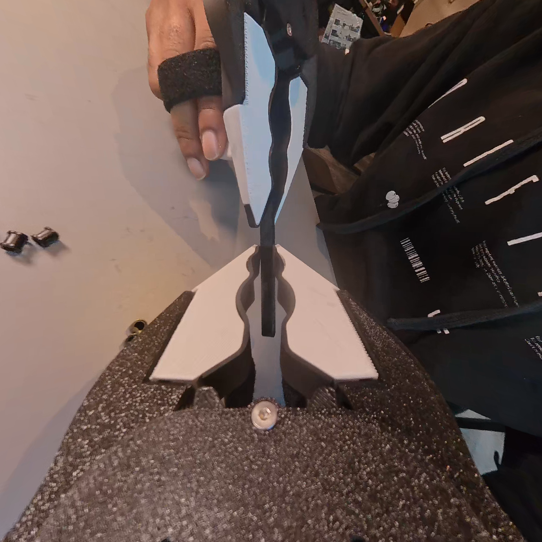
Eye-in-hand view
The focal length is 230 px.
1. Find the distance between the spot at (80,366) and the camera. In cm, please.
10.7 cm
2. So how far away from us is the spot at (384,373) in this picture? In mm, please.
65 mm
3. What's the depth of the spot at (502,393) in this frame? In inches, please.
7.5 in
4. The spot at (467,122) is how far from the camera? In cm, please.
20.9 cm
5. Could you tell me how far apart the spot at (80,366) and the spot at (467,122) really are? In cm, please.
34.2 cm
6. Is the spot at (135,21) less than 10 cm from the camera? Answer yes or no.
no
